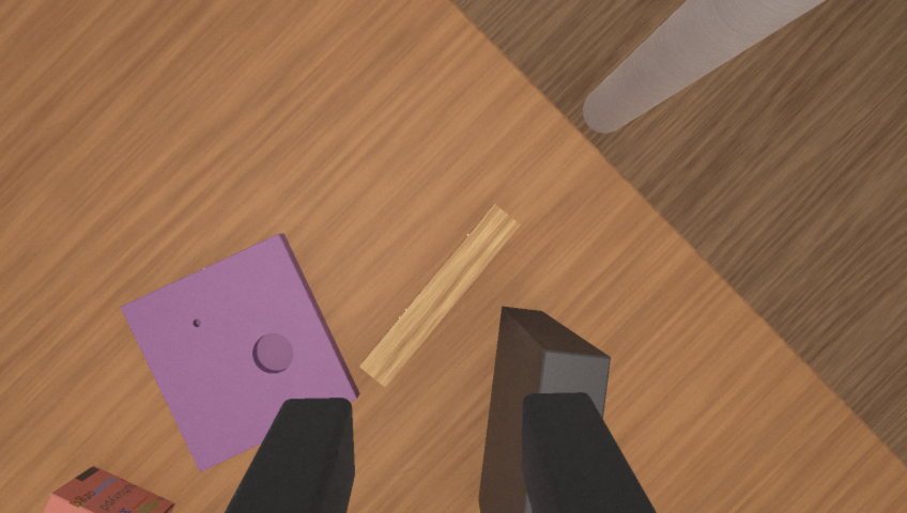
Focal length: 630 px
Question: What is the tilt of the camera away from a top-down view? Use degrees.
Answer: 2

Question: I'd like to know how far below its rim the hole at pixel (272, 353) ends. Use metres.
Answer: 0.010

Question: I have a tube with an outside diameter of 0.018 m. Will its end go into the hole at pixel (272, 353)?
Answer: yes

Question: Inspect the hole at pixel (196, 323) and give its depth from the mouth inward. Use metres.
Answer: 0.005

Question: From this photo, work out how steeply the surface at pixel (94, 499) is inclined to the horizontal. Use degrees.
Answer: 90

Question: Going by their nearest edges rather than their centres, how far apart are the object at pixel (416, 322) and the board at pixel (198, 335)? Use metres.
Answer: 0.010

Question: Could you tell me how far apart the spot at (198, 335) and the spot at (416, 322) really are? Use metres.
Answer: 0.139

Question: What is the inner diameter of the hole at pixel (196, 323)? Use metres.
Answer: 0.005

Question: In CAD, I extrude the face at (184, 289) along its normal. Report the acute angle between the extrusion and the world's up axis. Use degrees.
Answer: 0

